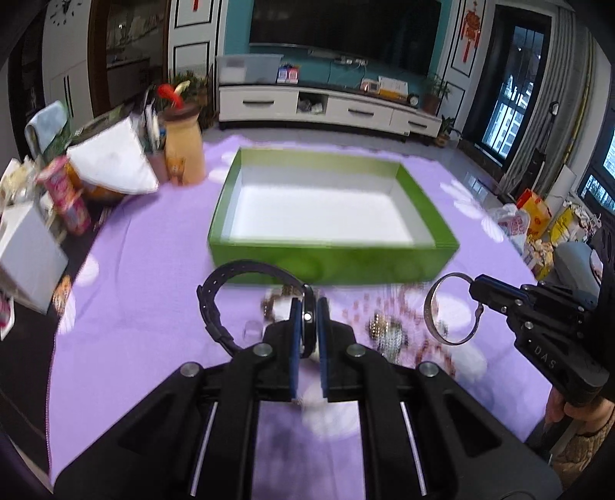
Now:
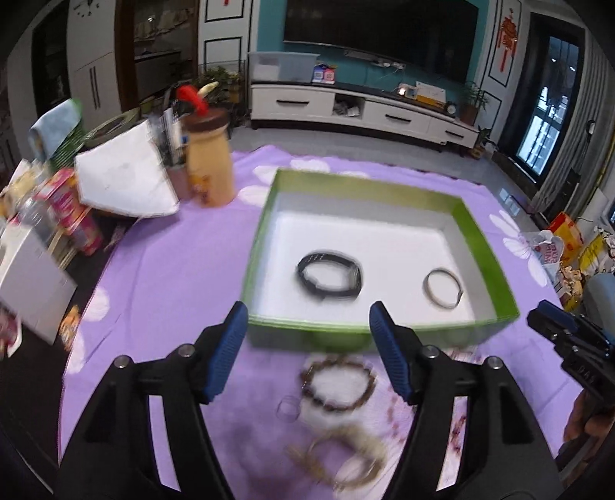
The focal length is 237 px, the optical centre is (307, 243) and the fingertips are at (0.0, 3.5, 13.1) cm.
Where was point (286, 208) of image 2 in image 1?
[249, 181]
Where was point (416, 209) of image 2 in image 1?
[364, 175]
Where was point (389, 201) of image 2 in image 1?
[339, 170]
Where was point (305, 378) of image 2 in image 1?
[266, 305]
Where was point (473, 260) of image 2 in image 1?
[414, 209]
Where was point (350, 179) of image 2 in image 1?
[302, 153]
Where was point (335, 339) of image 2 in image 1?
[290, 265]
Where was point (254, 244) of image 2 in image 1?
[220, 195]
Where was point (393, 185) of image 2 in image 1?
[341, 156]
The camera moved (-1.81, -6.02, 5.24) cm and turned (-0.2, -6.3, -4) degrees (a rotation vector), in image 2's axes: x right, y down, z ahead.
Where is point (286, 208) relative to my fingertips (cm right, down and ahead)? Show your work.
Match in image 1: (249, 181)
Lens distortion: too large to triangulate
Estimated depth ≈ 33.4 cm
Right of the camera ≈ -3.0 cm
Down from the camera ≈ -5.1 cm
Offset = (right, down, depth) − fingertips = (-3.0, -5.1, 33.4) − (0.0, 3.5, 13.1) = (-3.0, -8.6, 20.3) cm
Between the fingers? no
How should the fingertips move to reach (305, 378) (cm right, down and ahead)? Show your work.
Match in image 1: (266, 305)
Lens distortion: too large to triangulate
Estimated depth ≈ 18.8 cm
Right of the camera ≈ -0.2 cm
Down from the camera ≈ 12.1 cm
Offset = (right, down, depth) − fingertips = (-0.2, 12.1, 18.8) − (0.0, 3.5, 13.1) = (-0.2, 8.6, 5.7) cm
Between the fingers? no
